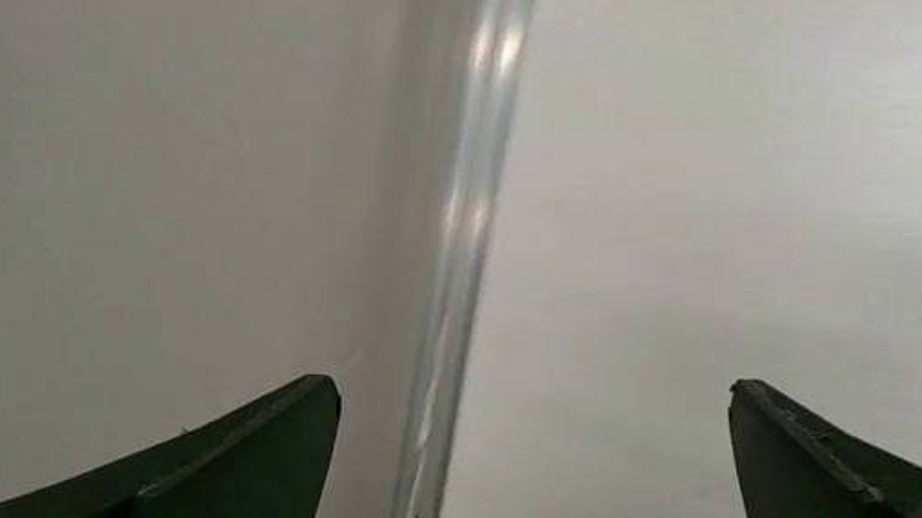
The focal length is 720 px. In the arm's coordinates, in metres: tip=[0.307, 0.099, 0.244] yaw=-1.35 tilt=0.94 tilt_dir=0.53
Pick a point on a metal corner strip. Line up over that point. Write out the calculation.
Metal corner strip: at (470, 251)
Where the gripper would land: (729, 342)
Offset right in the picture: about -0.156 m
Offset up in the picture: about 0.051 m
Picture right, in the arm's axes = (cos(yaw), sin(yaw)) = (cos(-1.35), sin(-1.35)) = (0.219, -0.976)
Picture up, in the arm's axes = (-sin(yaw), cos(yaw)) = (0.976, 0.219)
Move = offset right * picture right + offset up * picture up = -0.156 * (0.219, -0.976) + 0.051 * (0.976, 0.219) = (0.016, 0.163) m
New position = tip + move = (0.307, 0.099) + (0.016, 0.163) = (0.323, 0.262) m
Distance to move = sqrt(0.016^2 + 0.163^2) = 0.164 m
Lined up before the move (within 0.02 m)? 0.164 >= 0.02, so no
